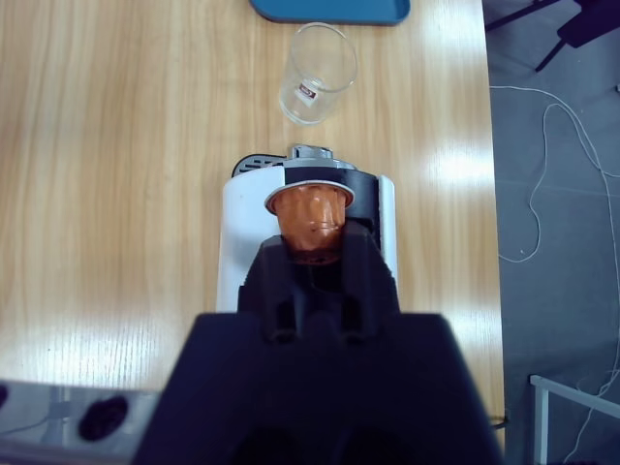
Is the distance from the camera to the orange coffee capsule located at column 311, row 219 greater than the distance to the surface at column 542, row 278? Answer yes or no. No
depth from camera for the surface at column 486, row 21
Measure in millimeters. 1501 mm
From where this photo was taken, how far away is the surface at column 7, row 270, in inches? 10.3 in
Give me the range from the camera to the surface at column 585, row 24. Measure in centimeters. 118.6 cm
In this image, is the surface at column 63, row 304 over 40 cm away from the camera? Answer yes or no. No
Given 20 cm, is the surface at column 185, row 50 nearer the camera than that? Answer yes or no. No
